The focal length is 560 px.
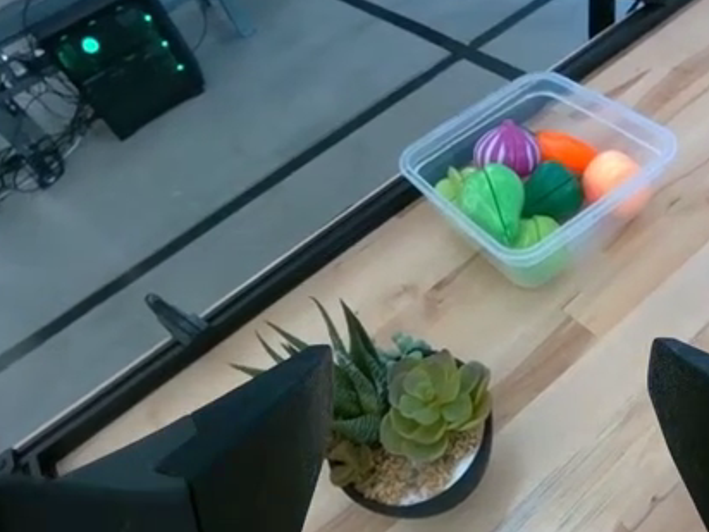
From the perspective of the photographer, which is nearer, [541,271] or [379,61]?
[541,271]

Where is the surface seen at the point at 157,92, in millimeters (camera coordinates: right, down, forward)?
(-876, -787, 2673)

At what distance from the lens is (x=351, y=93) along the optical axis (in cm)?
234.3

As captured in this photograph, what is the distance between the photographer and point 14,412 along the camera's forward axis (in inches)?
71.79

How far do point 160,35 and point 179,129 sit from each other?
422mm

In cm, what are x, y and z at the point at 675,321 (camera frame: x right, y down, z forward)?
(22.8, 3.9, 36.8)

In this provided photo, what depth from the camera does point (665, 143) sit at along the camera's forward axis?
38.4 cm

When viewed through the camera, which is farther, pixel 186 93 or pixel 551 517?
pixel 186 93

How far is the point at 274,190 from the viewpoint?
209.8cm

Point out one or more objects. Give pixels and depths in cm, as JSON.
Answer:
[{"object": "plant", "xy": [406, 419], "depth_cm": 31.2}]

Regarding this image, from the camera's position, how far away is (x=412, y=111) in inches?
83.95

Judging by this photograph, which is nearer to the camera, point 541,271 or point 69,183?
point 541,271

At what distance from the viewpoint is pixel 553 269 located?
0.41 m

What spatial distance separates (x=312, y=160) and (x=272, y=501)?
2106 mm

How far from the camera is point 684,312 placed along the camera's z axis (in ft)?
1.21

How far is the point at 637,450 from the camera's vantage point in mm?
325

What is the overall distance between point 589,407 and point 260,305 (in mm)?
291

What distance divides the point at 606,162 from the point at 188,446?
41.9 cm
